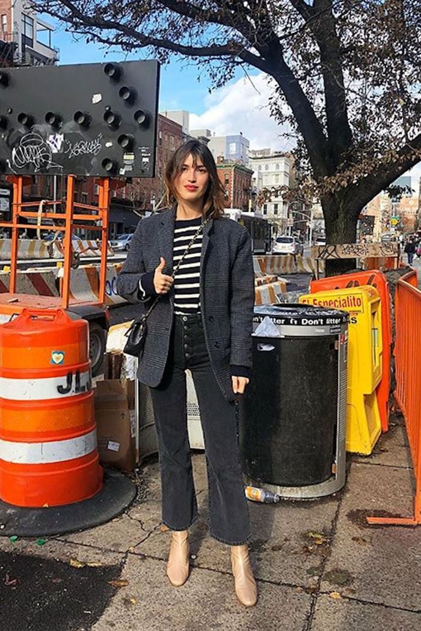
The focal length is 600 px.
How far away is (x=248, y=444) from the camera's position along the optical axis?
3.82 meters

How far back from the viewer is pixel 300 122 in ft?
26.3

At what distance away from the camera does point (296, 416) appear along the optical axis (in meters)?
3.68

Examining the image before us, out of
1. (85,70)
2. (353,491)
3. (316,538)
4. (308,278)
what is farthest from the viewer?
(308,278)

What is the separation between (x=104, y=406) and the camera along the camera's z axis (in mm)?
4180

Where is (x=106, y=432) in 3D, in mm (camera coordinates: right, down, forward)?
(-715, 810, 4164)

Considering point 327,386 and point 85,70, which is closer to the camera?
point 327,386

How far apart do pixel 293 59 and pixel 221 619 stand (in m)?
7.15

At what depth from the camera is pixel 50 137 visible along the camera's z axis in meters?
5.46

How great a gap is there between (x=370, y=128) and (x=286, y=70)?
52.4 inches

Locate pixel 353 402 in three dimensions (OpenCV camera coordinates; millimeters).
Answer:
(1073, 653, 4539)

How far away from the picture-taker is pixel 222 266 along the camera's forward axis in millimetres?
2738

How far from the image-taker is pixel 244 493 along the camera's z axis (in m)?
2.86

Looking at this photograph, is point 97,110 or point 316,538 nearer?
point 316,538

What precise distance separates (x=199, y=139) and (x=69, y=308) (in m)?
3.54

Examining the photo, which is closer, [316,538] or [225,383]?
[225,383]

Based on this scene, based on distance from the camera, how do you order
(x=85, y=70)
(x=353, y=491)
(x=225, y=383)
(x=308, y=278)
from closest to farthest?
(x=225, y=383), (x=353, y=491), (x=85, y=70), (x=308, y=278)

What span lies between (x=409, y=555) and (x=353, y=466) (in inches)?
48.7

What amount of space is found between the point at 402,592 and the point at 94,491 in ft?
6.03

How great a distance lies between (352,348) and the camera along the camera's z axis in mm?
4559

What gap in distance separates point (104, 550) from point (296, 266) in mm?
22867

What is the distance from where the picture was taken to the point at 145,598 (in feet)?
8.98

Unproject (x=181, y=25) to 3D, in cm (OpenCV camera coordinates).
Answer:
(-36, -369, 768)
